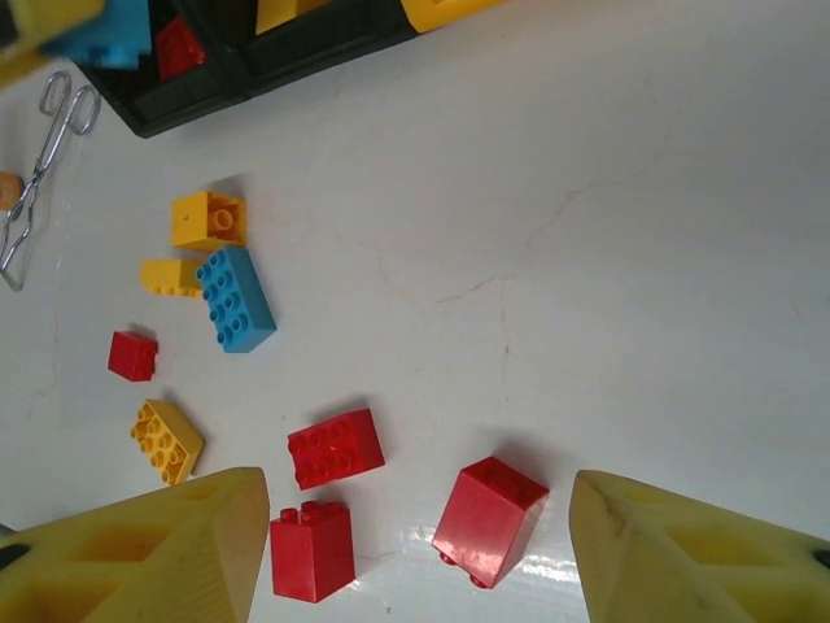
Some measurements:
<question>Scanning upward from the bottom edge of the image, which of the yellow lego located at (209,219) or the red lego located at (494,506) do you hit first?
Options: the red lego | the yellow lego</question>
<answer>the red lego</answer>
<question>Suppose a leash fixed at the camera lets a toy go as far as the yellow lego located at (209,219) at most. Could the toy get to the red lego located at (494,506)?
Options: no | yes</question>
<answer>yes</answer>
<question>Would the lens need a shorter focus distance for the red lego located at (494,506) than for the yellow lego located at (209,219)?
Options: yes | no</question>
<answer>yes</answer>
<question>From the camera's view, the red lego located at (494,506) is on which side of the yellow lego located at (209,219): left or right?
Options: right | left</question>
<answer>right</answer>
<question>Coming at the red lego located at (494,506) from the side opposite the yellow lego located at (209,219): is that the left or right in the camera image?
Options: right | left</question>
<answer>right</answer>
